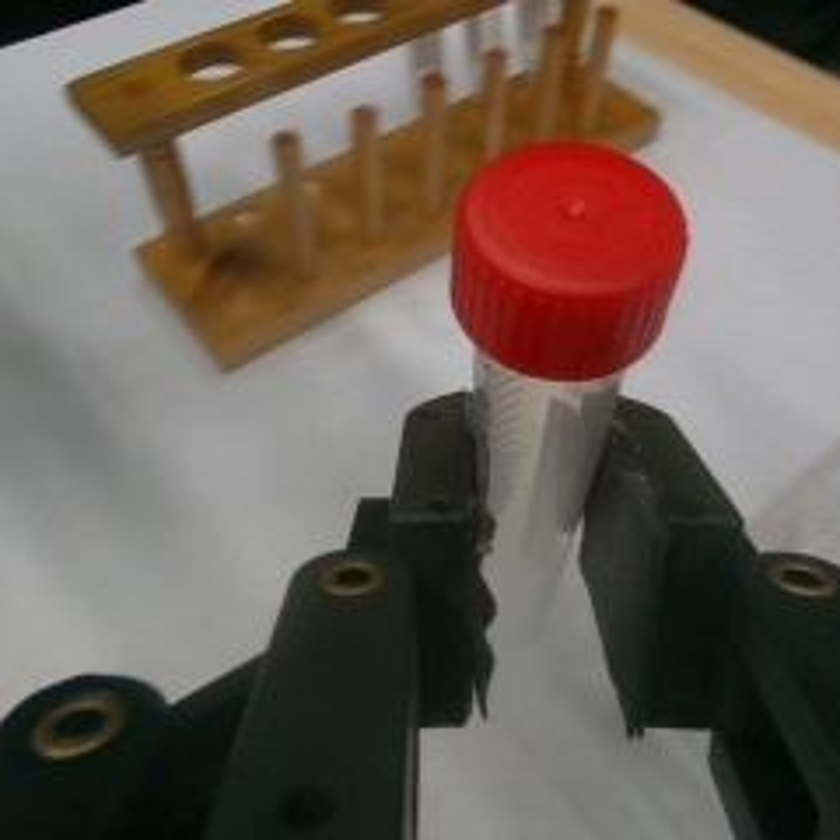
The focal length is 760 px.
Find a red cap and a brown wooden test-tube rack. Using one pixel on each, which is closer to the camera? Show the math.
Red cap: pixel (568, 222), depth ≈ 5.7 cm
Brown wooden test-tube rack: pixel (260, 267), depth ≈ 29.1 cm
Compare the depths: 5.7 < 29.1
Closer to the camera: red cap
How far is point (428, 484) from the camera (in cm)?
8.1
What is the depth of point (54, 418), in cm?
26.6
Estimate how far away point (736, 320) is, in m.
0.303
